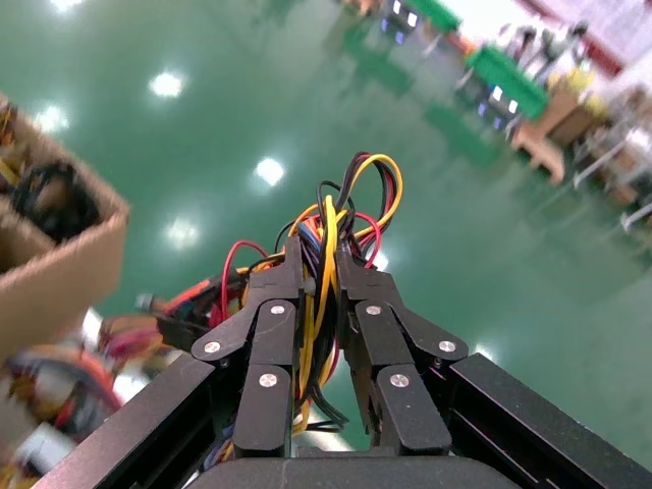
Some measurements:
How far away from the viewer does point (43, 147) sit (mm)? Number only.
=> 534
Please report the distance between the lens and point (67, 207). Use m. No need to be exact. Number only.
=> 0.53
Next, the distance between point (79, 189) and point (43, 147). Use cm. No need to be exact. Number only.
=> 8
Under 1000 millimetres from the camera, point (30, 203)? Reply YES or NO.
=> YES
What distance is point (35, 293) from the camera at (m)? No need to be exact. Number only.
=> 0.43
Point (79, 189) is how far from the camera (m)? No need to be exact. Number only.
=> 0.53
